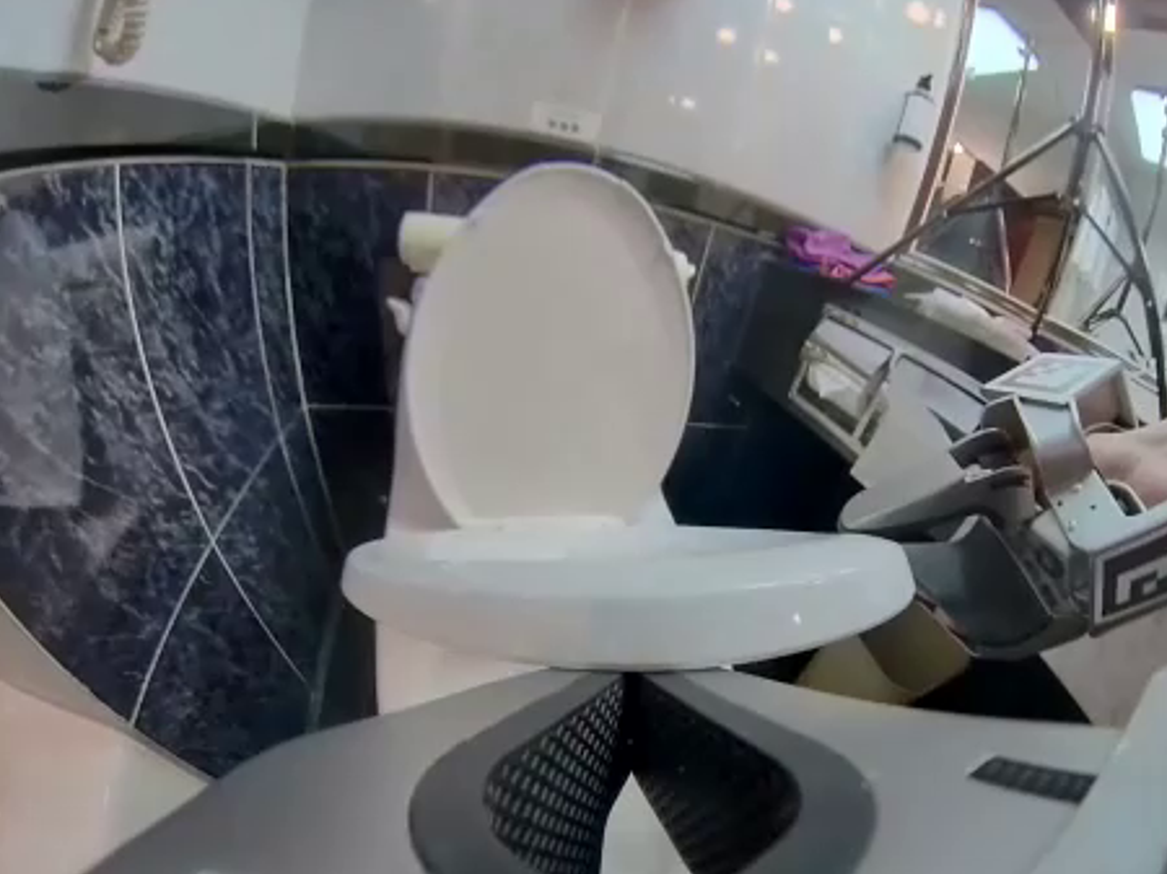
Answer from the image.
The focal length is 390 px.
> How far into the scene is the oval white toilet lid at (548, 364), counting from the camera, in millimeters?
461 mm, roughly.
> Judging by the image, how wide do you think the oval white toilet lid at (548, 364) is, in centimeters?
34.1 cm wide.
